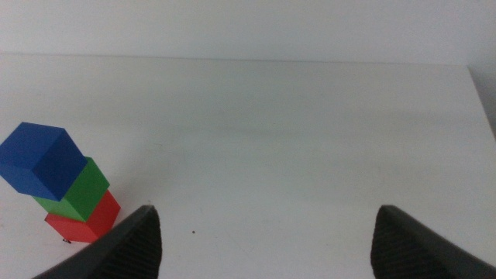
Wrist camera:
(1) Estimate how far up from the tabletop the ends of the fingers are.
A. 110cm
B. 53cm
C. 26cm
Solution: C. 26cm
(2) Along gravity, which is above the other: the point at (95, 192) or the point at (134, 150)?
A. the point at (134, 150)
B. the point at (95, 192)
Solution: B. the point at (95, 192)
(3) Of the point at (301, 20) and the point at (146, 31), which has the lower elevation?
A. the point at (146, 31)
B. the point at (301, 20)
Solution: A. the point at (146, 31)
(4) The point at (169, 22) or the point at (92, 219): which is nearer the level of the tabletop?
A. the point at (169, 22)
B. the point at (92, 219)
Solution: B. the point at (92, 219)
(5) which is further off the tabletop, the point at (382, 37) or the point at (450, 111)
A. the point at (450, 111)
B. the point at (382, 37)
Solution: B. the point at (382, 37)
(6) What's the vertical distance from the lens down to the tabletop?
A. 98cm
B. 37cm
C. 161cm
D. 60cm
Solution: B. 37cm
